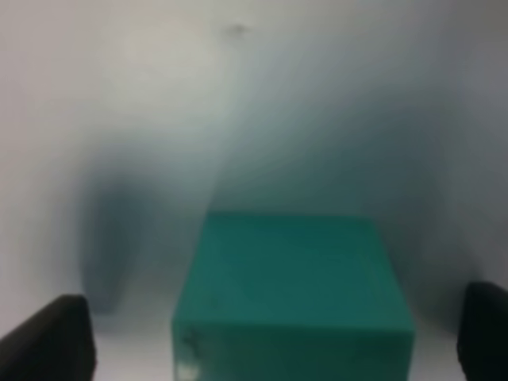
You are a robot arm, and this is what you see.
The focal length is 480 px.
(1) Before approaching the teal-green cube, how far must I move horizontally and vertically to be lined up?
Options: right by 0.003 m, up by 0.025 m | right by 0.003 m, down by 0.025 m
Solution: right by 0.003 m, up by 0.025 m
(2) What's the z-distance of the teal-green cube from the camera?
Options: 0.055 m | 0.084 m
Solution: 0.084 m
